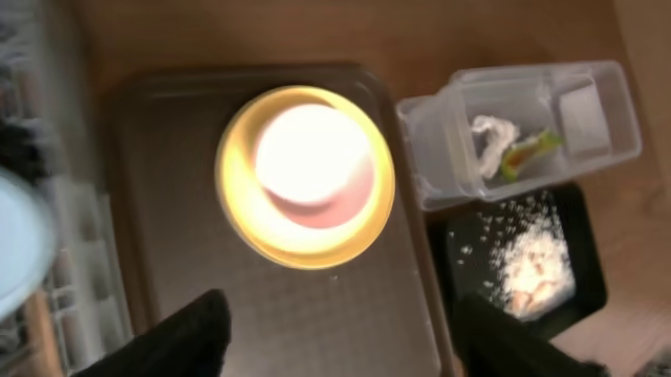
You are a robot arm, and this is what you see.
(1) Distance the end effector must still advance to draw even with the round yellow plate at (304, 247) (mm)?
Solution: It's 214 mm.
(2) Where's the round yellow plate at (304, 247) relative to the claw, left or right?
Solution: Left, that's it.
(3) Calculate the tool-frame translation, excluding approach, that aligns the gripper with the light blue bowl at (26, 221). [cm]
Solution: Aligning the claw with the light blue bowl at (26, 221) in the tool frame takes 19.1 cm left and 3.7 cm down.
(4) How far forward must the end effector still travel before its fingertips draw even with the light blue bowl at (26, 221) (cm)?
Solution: That'd be 10.6 cm.
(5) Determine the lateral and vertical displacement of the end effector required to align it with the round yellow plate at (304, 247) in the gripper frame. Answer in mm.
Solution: The gripper should go 34 mm left and 134 mm down.
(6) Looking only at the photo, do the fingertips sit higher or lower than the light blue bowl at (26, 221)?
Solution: The fingertips are lower in the photo.
